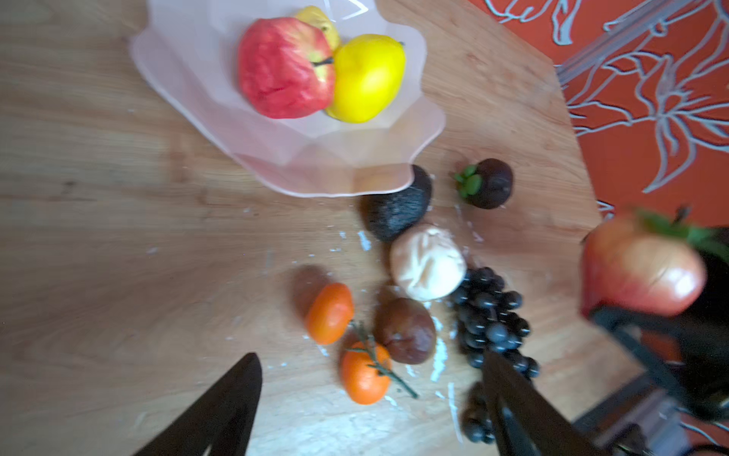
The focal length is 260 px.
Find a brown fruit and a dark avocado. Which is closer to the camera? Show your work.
Brown fruit: at (403, 322), depth ≈ 20.9 cm
Dark avocado: at (398, 209), depth ≈ 23.6 cm
Depths: 20.9 < 23.6
Closer: brown fruit
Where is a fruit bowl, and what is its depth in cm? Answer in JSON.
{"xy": [315, 155], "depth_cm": 24.0}
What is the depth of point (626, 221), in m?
0.156
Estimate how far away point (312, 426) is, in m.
0.195
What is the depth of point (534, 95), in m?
0.569
